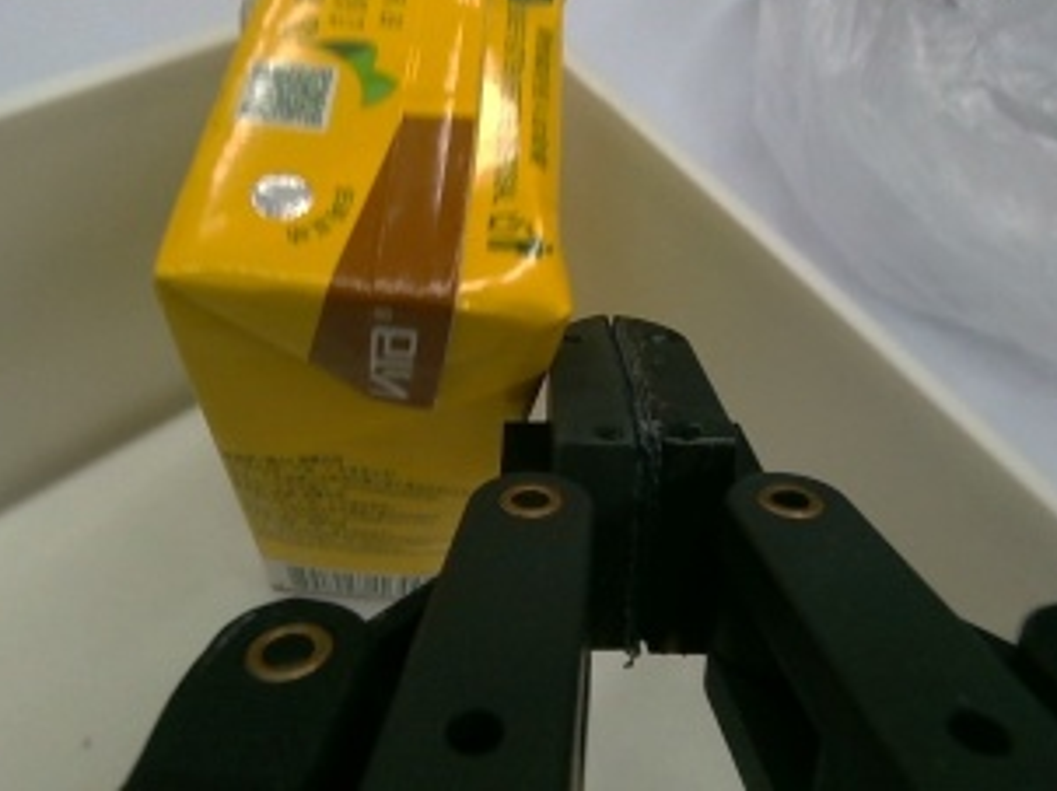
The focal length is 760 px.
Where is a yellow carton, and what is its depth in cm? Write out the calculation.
Position in the image: (362, 274)
Opposite edges: (159, 273), (565, 273)
Size in the image = 565 - 159 = 406 px
Physical size: about 4.7 cm
Depth = focal length * physical size / size in the image = 760 * 4.7 / 406 = 8.8 cm
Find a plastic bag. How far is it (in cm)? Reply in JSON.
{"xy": [1016, 99], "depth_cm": 20.8}
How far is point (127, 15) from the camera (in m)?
0.238
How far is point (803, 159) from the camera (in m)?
0.222
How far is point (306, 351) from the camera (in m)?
0.095
